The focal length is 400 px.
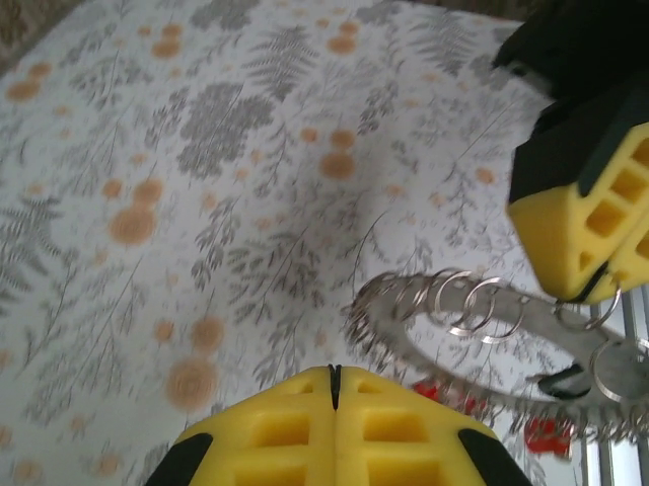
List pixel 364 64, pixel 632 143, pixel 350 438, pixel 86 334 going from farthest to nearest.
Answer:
pixel 364 64, pixel 86 334, pixel 632 143, pixel 350 438

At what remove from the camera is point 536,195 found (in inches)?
5.38

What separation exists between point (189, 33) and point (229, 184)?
282 millimetres

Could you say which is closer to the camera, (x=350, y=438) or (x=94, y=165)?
(x=350, y=438)

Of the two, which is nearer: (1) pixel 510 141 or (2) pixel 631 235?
(2) pixel 631 235

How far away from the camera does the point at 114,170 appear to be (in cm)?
42.7

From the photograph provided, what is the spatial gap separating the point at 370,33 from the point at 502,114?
22.1 centimetres

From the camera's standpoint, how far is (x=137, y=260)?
0.374 metres

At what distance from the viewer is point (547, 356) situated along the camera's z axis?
33.6cm

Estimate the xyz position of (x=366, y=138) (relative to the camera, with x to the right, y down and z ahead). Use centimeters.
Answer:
(4.5, -12.2, 45.8)

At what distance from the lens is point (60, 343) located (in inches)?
13.14

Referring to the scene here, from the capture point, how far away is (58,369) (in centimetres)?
32.3

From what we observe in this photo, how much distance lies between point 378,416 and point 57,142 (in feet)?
1.681

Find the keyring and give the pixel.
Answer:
[465, 355]

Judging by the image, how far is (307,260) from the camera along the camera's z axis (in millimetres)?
378

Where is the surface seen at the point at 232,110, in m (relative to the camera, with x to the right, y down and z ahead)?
(-0.115, -0.161, 0.476)

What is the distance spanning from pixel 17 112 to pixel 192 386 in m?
0.405

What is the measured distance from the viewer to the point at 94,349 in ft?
1.089
